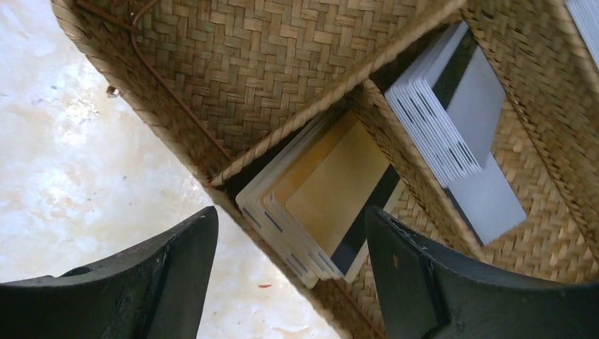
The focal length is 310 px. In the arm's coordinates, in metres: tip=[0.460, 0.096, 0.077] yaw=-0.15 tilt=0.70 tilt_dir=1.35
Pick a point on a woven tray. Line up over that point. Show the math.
Woven tray: at (227, 68)
Where the gripper would land: (291, 213)
Gap right in the picture ≈ -0.037 m
Gap up in the picture ≈ 0.074 m
Picture right, in the arm's axes = (cos(yaw), sin(yaw)) = (cos(-0.15), sin(-0.15)) = (0.989, -0.149)
Picture up, in the arm's axes = (-sin(yaw), cos(yaw)) = (0.149, 0.989)
Move = gap right · picture right + gap up · picture up = -0.037 · (0.989, -0.149) + 0.074 · (0.149, 0.989) = (-0.026, 0.079) m
Target = tip + move = (0.460, 0.096) + (-0.026, 0.079) = (0.434, 0.175) m
Distance to move = √((-0.026)² + 0.079²) = 0.083 m
Lined up before the move (within 0.02 m)? 0.083 ≥ 0.02, so no
